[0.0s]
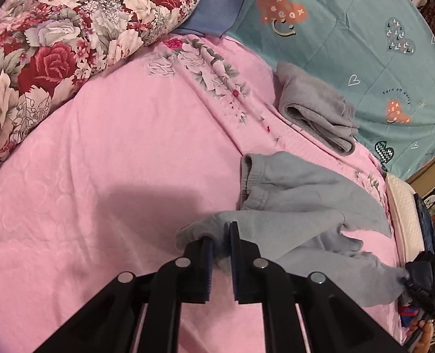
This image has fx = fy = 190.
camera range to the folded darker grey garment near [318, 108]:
12.3 inches
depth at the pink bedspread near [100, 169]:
6.0 inches
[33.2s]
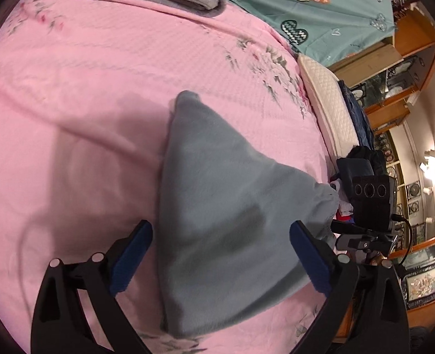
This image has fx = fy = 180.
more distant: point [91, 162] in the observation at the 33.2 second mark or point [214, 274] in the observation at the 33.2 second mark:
Point [214, 274] in the observation at the 33.2 second mark
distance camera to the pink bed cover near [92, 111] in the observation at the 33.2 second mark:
4.0 inches
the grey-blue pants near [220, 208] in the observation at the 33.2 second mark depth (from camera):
5.3 inches
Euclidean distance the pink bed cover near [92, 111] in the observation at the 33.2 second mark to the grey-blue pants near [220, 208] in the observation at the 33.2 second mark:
4.9 inches
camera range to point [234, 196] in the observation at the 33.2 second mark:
5.7 inches
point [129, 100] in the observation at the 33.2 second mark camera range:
4.8 inches
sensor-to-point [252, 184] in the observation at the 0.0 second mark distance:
8.4 inches
